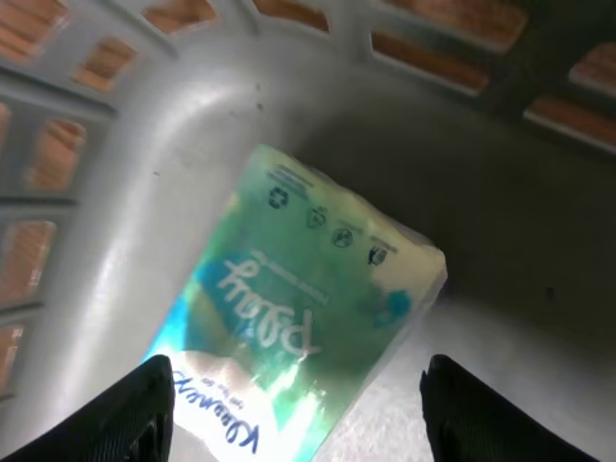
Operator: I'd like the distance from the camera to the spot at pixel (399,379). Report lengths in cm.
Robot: 12.0 centimetres
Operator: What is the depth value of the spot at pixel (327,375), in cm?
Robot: 9.3 centimetres
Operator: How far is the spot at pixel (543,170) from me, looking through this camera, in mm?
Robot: 105 millimetres
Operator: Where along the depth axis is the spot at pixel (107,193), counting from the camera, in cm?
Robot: 13.0 centimetres
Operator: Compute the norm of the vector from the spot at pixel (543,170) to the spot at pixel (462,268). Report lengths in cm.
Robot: 3.2 centimetres
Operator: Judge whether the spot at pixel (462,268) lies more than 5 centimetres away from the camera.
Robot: yes
